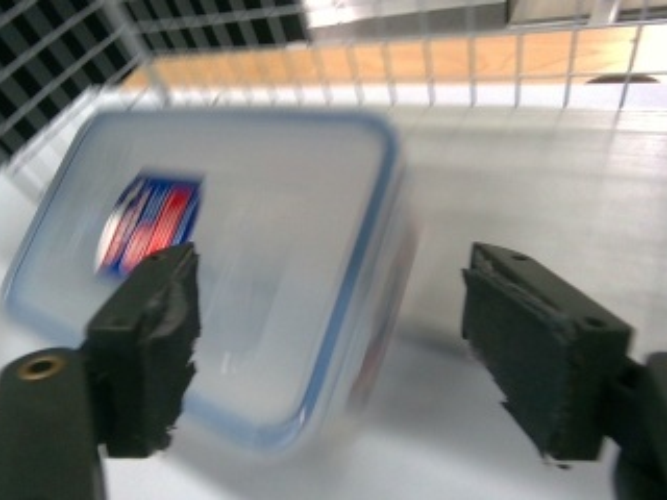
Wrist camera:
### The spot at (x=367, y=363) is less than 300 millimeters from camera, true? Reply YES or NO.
YES

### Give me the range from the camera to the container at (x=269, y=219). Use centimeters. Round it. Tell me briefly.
The container at (x=269, y=219) is at a depth of 17 centimeters.

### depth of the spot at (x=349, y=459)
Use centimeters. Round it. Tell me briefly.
From the viewpoint of this photo, the spot at (x=349, y=459) is 18 centimeters away.

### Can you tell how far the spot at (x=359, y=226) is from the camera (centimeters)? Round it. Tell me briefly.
Along the camera's viewing axis, the spot at (x=359, y=226) is 15 centimeters out.

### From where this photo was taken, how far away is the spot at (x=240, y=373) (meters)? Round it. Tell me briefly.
The spot at (x=240, y=373) appears at a camera distance of 0.15 meters.

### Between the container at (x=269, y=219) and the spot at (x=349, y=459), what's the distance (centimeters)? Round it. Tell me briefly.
The 3D distance between the container at (x=269, y=219) and the spot at (x=349, y=459) comes to 10 centimeters.

